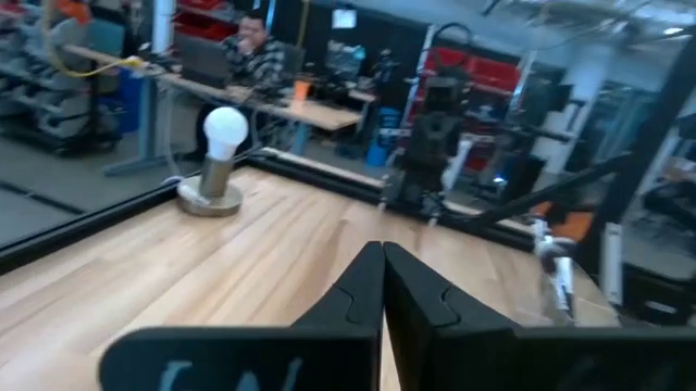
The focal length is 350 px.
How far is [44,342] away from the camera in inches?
10.77

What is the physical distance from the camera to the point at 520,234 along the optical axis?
2.432 ft

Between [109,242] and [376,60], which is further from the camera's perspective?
[376,60]

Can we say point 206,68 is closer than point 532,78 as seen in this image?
Yes

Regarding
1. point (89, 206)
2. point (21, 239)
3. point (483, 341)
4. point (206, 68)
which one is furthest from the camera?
point (206, 68)

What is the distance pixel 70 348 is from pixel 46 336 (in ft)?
0.08

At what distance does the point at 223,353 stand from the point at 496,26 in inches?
184.87

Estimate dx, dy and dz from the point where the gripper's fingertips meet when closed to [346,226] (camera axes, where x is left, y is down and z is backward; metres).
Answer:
(0.018, 0.029, -0.500)

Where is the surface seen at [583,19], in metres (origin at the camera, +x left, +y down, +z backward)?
(-2.512, -1.946, -3.764)

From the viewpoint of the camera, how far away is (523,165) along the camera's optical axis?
12.041ft

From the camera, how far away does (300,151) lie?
2.29m

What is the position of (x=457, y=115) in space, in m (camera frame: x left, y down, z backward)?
(-0.166, -0.130, -0.548)

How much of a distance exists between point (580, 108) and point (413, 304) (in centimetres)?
435.6

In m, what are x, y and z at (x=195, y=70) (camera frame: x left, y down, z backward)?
(0.957, -0.793, -2.152)

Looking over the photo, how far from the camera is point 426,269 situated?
84 millimetres

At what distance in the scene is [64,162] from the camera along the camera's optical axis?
7.832 feet

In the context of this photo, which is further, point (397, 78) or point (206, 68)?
point (397, 78)

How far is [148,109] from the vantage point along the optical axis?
8.286 feet

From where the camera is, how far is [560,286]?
0.38 metres

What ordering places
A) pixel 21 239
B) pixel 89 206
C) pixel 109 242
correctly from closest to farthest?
1. pixel 21 239
2. pixel 109 242
3. pixel 89 206

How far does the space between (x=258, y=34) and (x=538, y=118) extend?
2942 millimetres

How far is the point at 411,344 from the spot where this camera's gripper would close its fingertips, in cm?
3.7

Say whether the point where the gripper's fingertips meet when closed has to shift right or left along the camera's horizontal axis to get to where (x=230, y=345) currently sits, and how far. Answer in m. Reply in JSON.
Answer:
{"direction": "left", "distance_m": 0.022}

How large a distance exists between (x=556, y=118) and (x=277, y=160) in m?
3.75

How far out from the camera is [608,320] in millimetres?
529

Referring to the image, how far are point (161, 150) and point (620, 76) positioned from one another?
15.302 feet

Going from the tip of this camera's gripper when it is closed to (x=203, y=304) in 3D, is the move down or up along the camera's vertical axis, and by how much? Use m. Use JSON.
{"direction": "down", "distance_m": 0.088}
